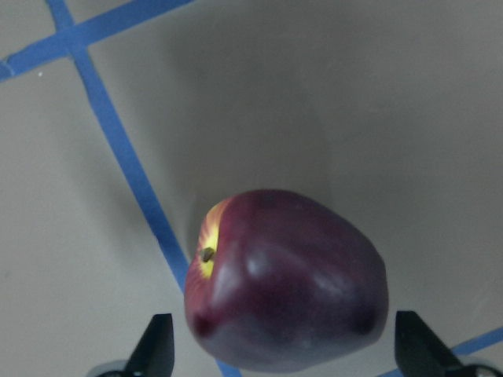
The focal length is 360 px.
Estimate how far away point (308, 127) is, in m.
0.177
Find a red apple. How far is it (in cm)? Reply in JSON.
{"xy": [287, 288], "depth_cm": 13.1}
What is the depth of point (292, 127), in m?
0.176
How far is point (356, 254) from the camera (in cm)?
14.2
